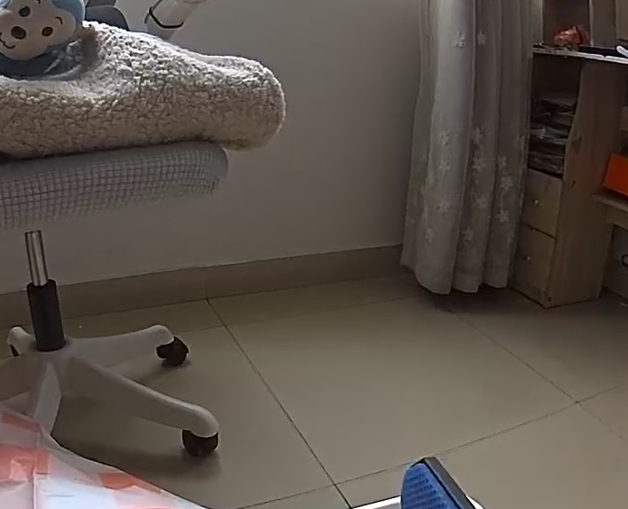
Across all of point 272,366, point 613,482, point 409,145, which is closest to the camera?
point 613,482

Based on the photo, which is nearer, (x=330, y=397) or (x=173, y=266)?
(x=330, y=397)

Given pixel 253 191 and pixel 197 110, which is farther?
pixel 253 191

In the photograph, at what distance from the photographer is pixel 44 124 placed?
0.533m

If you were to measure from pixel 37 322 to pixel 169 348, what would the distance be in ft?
1.143

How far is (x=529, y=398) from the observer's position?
1087 mm

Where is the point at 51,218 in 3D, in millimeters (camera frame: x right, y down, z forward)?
(-275, -43, 544)

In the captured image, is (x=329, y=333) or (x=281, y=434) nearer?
(x=281, y=434)

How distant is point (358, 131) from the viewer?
1.538 metres

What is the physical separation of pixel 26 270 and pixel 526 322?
4.296 feet

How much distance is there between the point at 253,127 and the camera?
0.703 metres

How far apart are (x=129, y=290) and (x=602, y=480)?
1.180m

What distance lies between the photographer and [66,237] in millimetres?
1273

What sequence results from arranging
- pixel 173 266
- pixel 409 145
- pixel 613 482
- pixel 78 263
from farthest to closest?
pixel 409 145 → pixel 173 266 → pixel 78 263 → pixel 613 482

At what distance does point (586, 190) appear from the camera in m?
1.461

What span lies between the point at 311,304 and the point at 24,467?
1.067 meters

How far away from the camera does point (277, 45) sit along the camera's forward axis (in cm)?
137.3

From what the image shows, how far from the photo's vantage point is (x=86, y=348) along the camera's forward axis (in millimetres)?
890

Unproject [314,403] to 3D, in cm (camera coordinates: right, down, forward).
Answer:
(0.6, 28.0, 103.5)

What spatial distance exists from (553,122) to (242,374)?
3.606 feet

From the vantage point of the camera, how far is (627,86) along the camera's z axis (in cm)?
143.9

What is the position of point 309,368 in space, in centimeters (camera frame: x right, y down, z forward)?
(-0.7, 23.9, 116.0)

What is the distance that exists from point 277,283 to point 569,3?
1350mm
